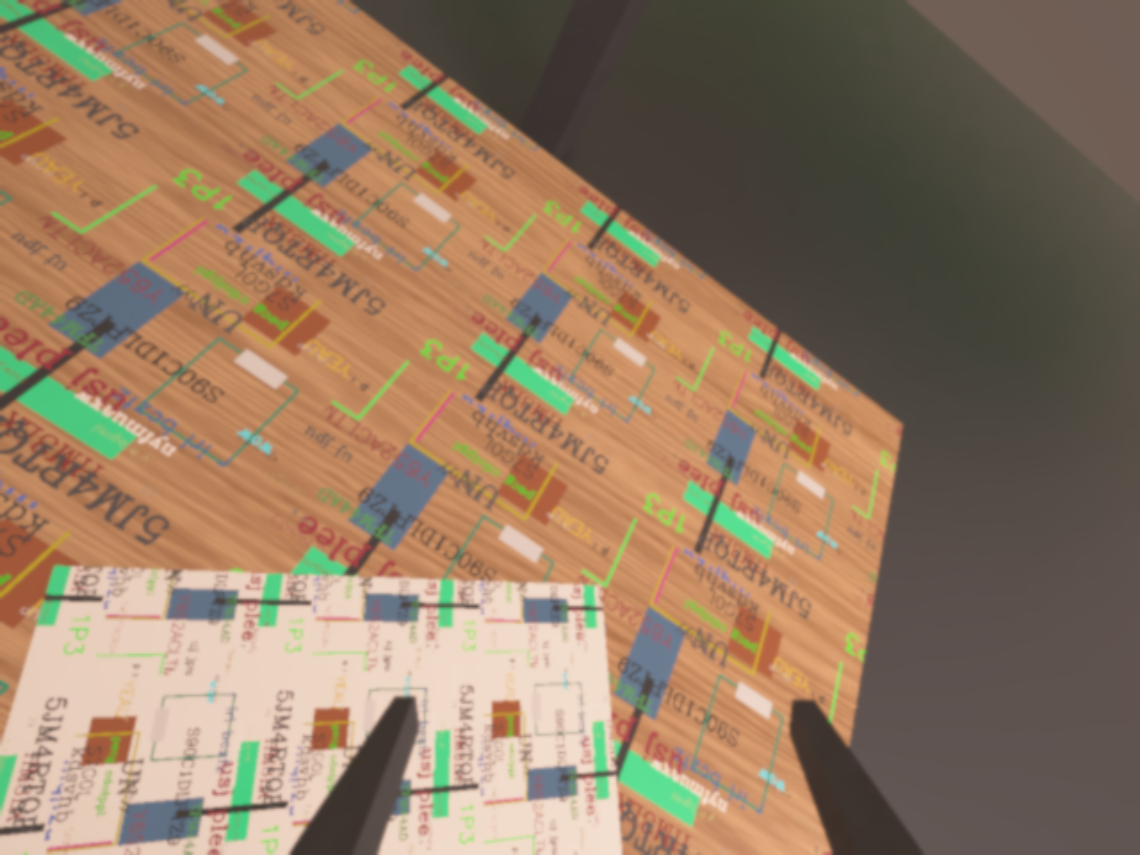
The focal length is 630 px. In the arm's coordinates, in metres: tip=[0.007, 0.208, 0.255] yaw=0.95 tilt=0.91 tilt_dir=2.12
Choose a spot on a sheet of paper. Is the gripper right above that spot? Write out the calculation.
Sheet of paper: pixel (289, 699)
Where the gripper would land if lowered straight down: (366, 737)
Error right in the picture ≈ -0.042 m
Error up in the picture ≈ 0.017 m
Picture right, in the arm's axes = (cos(yaw), sin(yaw)) = (cos(0.95), sin(0.95)) = (0.582, 0.813)
Picture up, in the arm's axes = (-sin(yaw), cos(yaw)) = (-0.813, 0.582)
Move = error right · picture right + error up · picture up = -0.042 · (0.582, 0.813) + 0.017 · (-0.813, 0.582) = (-0.038, -0.024) m
Target = tip + move = (0.007, 0.208) + (-0.038, -0.024) = (-0.031, 0.184) m
Distance to move = √((-0.038)² + (-0.024)²) = 0.045 m
Lined up (within 0.02 m)? 0.045 ≥ 0.02, so no
